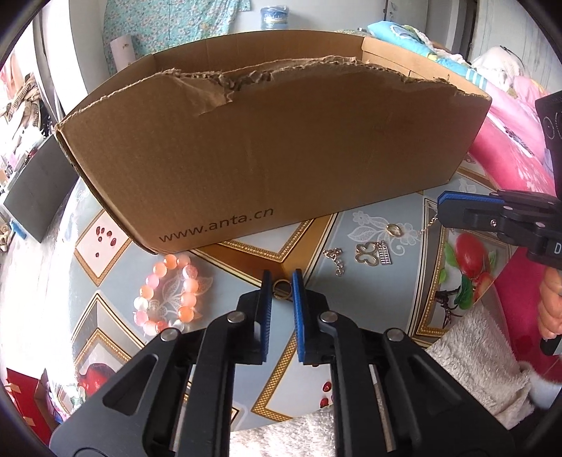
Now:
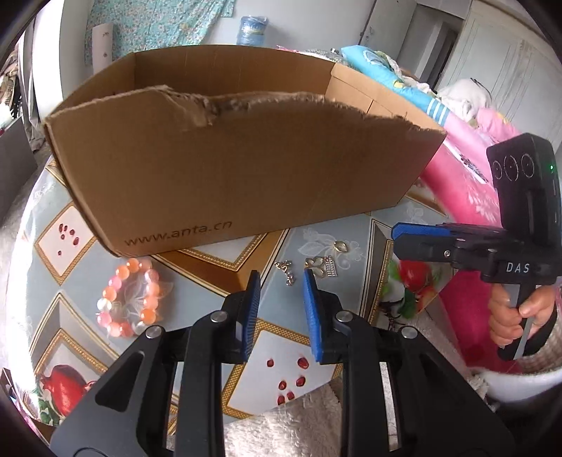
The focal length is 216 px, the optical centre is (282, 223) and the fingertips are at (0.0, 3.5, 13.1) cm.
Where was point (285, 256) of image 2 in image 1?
[334, 244]
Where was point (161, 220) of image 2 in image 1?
[194, 213]
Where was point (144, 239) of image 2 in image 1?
[180, 234]
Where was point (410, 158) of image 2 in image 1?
[458, 125]
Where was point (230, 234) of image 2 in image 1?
[274, 222]
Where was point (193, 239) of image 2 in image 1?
[233, 230]
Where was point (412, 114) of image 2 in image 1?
[454, 78]
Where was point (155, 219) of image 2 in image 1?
[188, 212]
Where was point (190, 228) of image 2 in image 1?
[228, 219]
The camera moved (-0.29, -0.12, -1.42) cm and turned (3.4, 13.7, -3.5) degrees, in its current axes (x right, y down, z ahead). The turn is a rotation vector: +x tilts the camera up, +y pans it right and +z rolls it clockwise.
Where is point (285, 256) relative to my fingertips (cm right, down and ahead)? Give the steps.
Match in image 1: (334, 244)
Lens distortion: small
With the camera's turn undone = (334, 244) rotated by (-3.4, -13.7, 3.5) degrees = (280, 258)
Parallax in x = 280 - 285 = -5 px, too small to triangulate
Estimated depth ≈ 16.4 cm
Right of the camera = (x - centre x) × depth / focal length = (285 - 282) × 16.4 / 216 = 0.2 cm
Down from the camera = (y - centre y) × depth / focal length = (256 - 223) × 16.4 / 216 = 2.5 cm
Offset = (right, down, depth) - fingertips = (0.2, 2.5, 16.4) - (0.0, 3.5, 13.1) = (0.2, -1.0, 3.3) cm
Between the fingers? no
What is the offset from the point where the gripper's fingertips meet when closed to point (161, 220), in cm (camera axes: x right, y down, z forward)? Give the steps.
Match in image 1: (194, 213)
Lens distortion: too large to triangulate
Estimated depth ≈ 11.5 cm
Right of the camera ≈ -7.3 cm
Down from the camera ≈ -0.2 cm
Offset = (right, down, depth) - fingertips = (-7.3, -0.2, 11.5) - (0.0, 3.5, 13.1) = (-7.3, -3.7, -1.6) cm
Between the fingers? no
